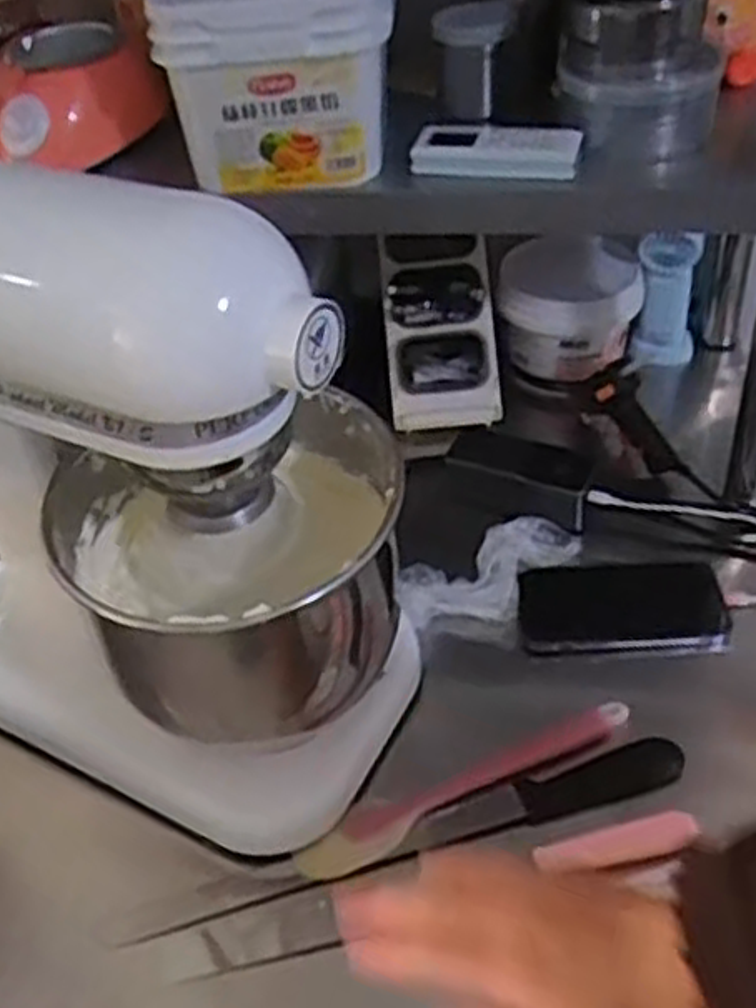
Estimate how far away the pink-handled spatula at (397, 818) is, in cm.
74.0
